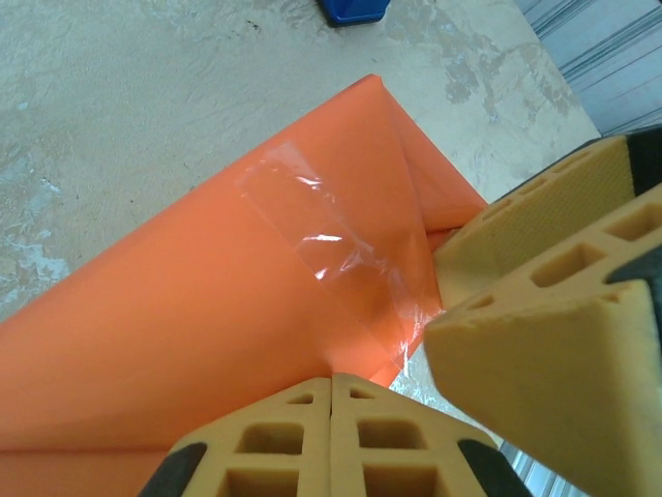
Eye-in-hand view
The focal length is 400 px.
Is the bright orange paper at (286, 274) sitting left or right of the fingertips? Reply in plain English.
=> Left, that's it.
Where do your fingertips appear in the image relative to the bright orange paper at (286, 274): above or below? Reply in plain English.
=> In the image, the fingertips are below the bright orange paper at (286, 274).
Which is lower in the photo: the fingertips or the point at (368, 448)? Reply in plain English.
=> The point at (368, 448) is lower in the photo.
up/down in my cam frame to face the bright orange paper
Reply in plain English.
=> Direction: up.
